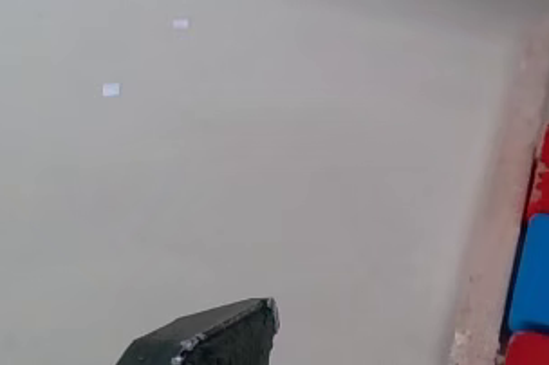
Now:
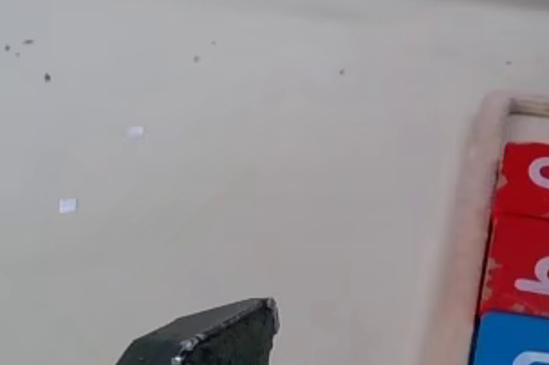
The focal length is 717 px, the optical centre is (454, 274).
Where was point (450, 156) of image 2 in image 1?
[499, 70]
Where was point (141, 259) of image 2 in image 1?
[184, 146]
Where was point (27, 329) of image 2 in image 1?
[69, 204]
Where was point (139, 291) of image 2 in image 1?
[182, 176]
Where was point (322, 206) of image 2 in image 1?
[368, 109]
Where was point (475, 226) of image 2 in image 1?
[524, 135]
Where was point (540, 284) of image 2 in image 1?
out of view
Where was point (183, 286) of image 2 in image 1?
[225, 174]
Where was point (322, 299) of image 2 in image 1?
[365, 195]
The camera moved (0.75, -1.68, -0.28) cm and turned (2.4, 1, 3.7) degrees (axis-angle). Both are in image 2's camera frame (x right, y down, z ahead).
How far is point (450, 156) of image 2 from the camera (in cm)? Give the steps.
In image 1: (499, 70)
Lens distortion: small
Corrected for the turn = (499, 70) rotated by (-2.4, -1, -3.7) degrees = (474, 100)
Parallax in y = 100 - 156 = -56 px
Pixels from centre = 100 - 274 = -174 px
Depth = (focal length * move down - pixels from centre * move ahead) / parallax = (717 * (-1.68) - (-174) * (-0.28)) / (-56) = (-1204.56 - 48.72) / (-56) = -1253.28 / (-56) = 22.4 cm
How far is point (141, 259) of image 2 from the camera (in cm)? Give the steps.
In image 1: (184, 146)
Lens distortion: small
Corrected for the turn = (184, 146) rotated by (-2.4, -1, -3.7) degrees = (165, 194)
Parallax in y = 194 - 259 = -65 px
Pixels from centre = 194 - 274 = -80 px
Depth = (focal length * move down - pixels from centre * move ahead) / parallax = (717 * (-1.68) - (-80) * (-0.28)) / (-65) = (-1204.56 - 22.4) / (-65) = -1226.96 / (-65) = 18.9 cm
